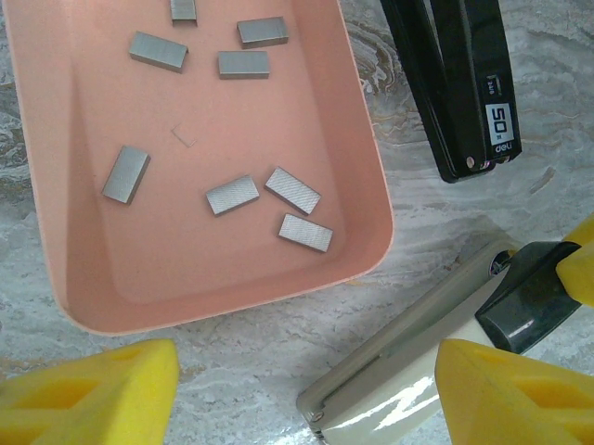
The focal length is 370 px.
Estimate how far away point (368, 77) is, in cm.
20.8
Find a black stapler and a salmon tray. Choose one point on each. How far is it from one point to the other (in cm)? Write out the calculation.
Black stapler: pixel (459, 83), depth ≈ 17.9 cm
Salmon tray: pixel (186, 250), depth ≈ 17.5 cm
Difference across the image ≈ 15.7 cm
Depth difference = 17.9 − 17.5 = 0.4 cm
Straight-line distance = √(difference across the image² + depth difference²) = √(15.7² + 0.4²) = 15.7 cm
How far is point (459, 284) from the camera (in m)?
0.20
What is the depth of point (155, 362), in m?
0.08
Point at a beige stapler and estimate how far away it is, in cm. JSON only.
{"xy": [408, 362], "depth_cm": 15.6}
